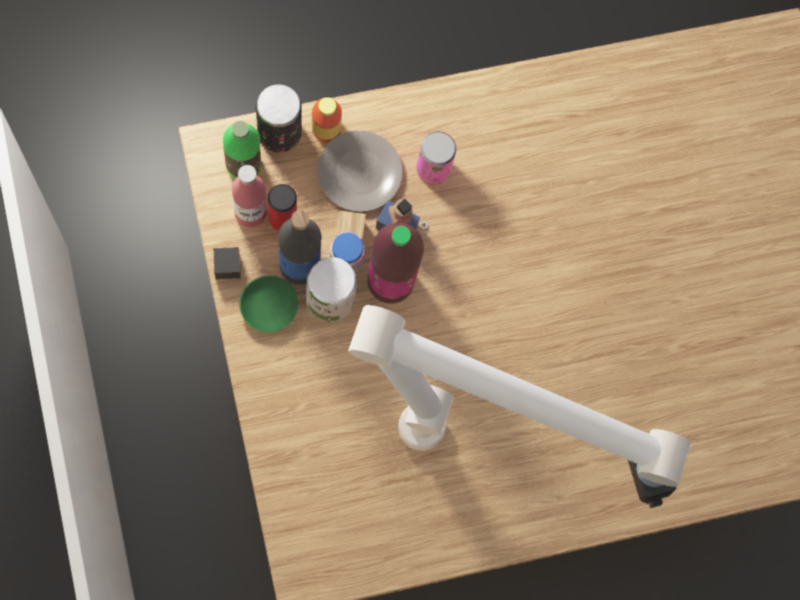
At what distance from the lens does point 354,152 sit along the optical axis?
3.169 meters

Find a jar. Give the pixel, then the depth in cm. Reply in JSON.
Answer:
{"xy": [279, 118], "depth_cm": 302.1}

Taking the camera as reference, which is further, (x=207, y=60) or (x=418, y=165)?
(x=207, y=60)

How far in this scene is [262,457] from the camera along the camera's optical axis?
3025 millimetres

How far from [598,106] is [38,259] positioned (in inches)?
43.04

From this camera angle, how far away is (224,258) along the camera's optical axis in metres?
3.060

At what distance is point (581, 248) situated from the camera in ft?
10.354

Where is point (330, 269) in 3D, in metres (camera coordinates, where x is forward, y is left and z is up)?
(2.965, 0.123, 0.054)

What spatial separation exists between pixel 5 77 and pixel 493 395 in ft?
6.011

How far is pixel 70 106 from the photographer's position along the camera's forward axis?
12.639 ft

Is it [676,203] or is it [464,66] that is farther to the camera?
[464,66]

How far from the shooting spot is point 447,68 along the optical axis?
12.900 ft

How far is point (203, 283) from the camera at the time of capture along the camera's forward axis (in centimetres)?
377.3

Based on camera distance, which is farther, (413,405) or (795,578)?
(795,578)

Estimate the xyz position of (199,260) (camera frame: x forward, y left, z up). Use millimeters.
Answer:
(3785, 452, 89)

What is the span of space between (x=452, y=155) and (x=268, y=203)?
346 millimetres

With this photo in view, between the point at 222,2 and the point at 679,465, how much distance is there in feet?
6.117

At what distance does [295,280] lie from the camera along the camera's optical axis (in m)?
3.079

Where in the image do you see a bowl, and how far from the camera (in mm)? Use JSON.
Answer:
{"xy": [268, 303], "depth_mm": 3089}
